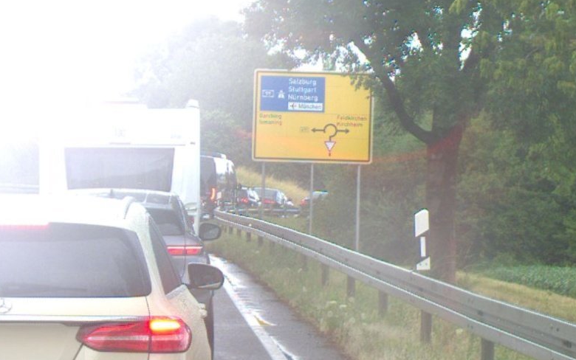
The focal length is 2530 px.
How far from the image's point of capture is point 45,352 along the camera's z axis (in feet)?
35.7

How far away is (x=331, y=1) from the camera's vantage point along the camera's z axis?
4347 cm

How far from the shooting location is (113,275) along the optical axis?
1084cm

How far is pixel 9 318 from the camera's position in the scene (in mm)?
10731

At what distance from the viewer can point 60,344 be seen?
35.4 ft

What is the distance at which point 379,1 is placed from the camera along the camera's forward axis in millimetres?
43323

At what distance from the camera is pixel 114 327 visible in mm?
10820

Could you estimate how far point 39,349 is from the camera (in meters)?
10.8

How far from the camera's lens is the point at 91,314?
10821mm
